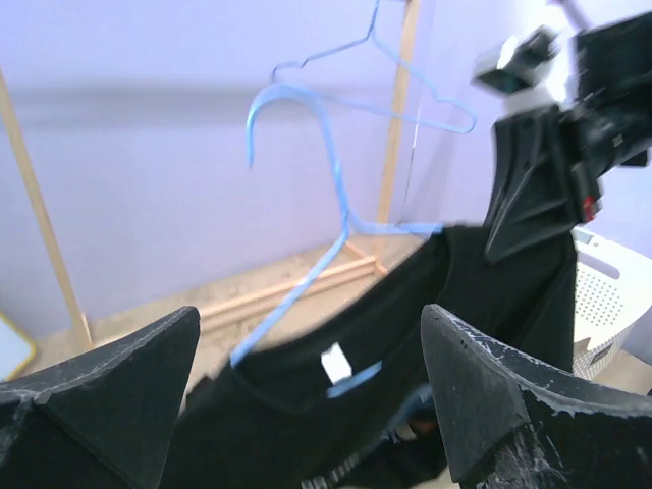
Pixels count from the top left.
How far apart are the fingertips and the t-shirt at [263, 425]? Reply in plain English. The gap is 17.2 centimetres.
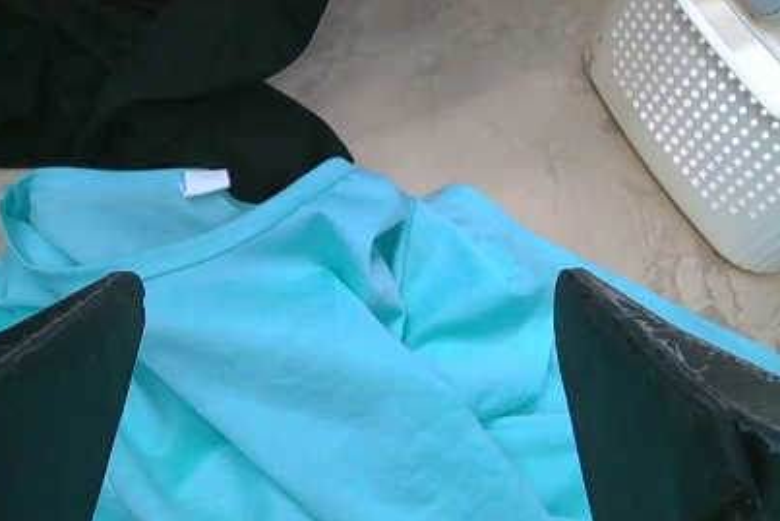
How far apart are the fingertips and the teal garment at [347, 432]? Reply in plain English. The gap is 24.0 centimetres.
